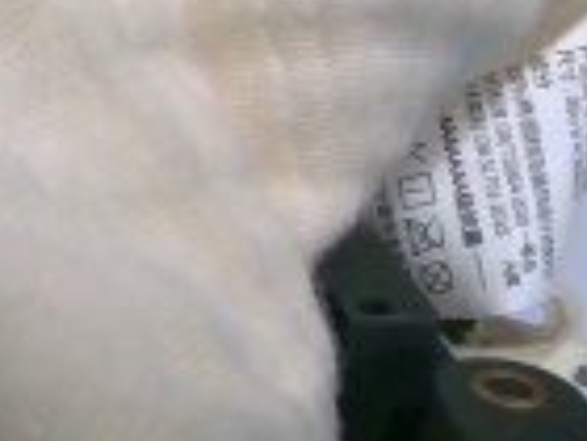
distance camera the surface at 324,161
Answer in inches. Somewhere near 3.7 inches.
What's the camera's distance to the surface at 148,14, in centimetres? Roughly 8.6 centimetres.
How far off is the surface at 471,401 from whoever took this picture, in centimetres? It's about 8.2 centimetres away.
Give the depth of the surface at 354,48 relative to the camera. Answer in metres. Approximately 0.092 metres.
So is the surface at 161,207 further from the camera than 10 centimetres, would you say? no
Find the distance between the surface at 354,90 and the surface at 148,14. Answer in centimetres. 2.1 centimetres
